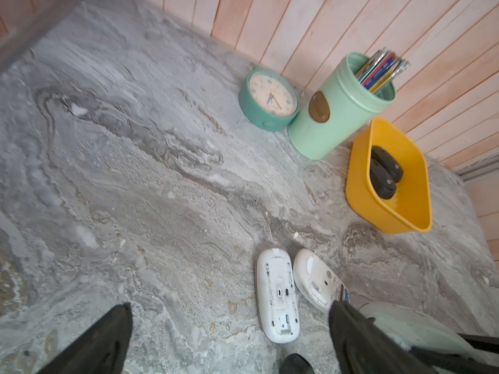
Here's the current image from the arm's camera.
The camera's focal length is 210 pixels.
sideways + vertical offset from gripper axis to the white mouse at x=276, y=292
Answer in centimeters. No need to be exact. Move the gripper 6 centimeters right and 15 centimeters down.
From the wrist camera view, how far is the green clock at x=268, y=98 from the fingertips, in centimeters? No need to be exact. 39 centimeters, roughly.
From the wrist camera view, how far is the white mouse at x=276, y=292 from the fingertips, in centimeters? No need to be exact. 21 centimeters, roughly.
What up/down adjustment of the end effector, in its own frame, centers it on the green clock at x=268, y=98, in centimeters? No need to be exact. Move 6 centimeters up.
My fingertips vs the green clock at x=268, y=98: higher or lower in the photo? The fingertips are lower in the photo.
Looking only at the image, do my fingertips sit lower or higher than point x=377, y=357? The fingertips are higher in the image.
